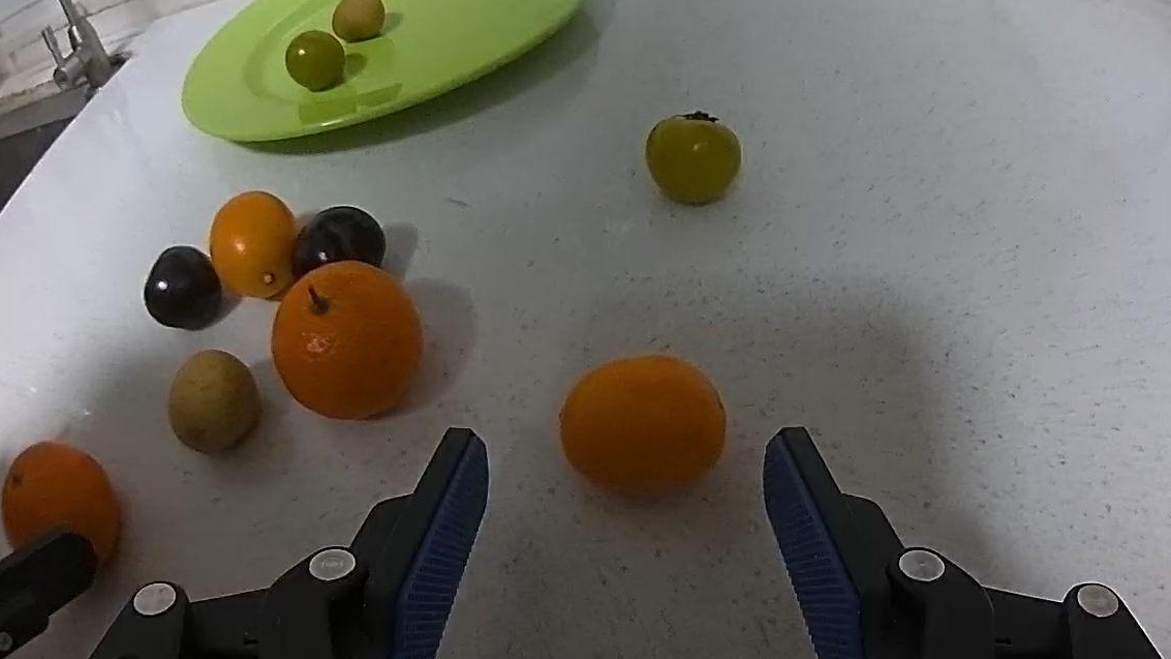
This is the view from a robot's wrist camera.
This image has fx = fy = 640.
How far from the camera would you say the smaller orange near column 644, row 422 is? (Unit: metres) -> ~0.13 m
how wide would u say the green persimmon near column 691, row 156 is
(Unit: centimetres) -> ~3 cm
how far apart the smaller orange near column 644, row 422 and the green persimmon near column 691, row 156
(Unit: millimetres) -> ~92 mm
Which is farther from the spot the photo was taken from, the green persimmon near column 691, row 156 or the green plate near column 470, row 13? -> the green plate
